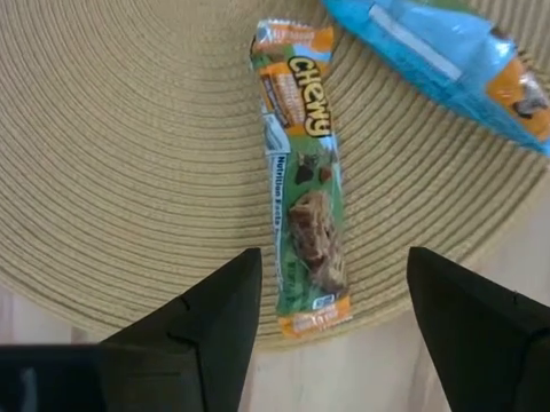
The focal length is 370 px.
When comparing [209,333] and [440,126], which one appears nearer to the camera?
[209,333]

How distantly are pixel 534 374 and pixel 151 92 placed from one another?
6.88 inches

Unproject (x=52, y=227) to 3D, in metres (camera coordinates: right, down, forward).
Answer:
(-0.109, 0.010, 0.193)

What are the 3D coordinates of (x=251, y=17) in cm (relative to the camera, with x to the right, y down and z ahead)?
(-1.0, -8.4, 16.6)

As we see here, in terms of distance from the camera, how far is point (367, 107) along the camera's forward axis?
164 millimetres

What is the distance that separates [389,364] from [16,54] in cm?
23.2

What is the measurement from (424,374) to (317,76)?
0.151 metres

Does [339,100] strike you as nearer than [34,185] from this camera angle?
Yes

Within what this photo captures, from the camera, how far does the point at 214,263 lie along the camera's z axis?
18.4 cm

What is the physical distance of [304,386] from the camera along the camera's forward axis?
0.189m

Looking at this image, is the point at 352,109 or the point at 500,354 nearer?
the point at 500,354

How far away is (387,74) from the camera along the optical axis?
6.32 inches

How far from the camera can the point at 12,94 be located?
0.611 ft

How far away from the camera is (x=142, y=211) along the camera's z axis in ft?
0.610

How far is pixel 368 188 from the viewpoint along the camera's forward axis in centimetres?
16.9

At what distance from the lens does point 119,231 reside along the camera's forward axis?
18.9cm

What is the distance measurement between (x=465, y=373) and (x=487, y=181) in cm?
11.3

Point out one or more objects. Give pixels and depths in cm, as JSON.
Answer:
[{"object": "green-and-orange granola bar", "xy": [304, 189], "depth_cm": 15.2}, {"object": "blue bar", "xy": [447, 69], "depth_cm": 13.6}]
